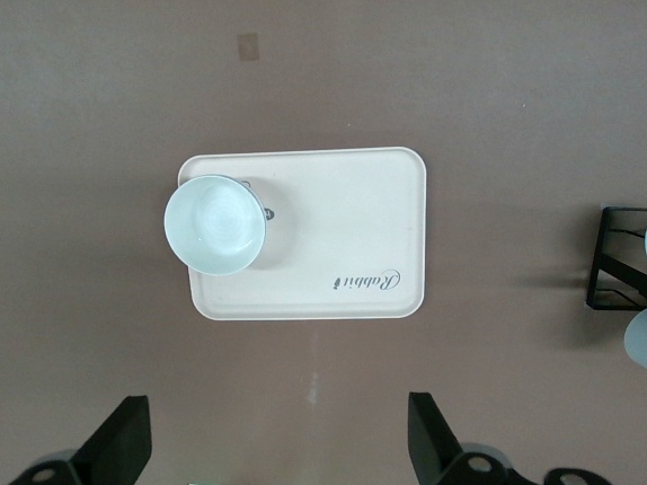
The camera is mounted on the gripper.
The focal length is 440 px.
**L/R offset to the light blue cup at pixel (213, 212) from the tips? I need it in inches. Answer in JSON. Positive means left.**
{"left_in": 4}

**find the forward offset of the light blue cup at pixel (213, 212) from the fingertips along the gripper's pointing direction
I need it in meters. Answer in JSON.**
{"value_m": 0.39}

